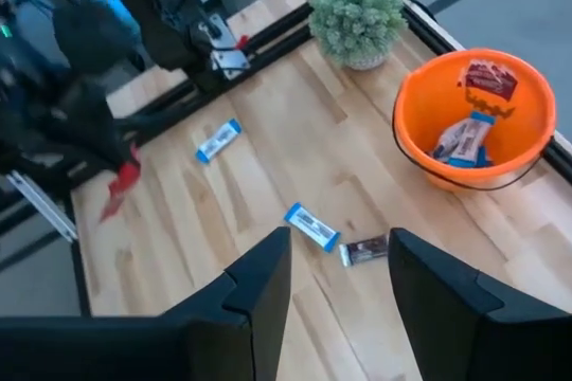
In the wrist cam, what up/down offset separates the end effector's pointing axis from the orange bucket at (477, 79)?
0.030 m up
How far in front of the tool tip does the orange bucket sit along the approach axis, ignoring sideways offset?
0.371 m
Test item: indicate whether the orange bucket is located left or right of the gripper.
Right
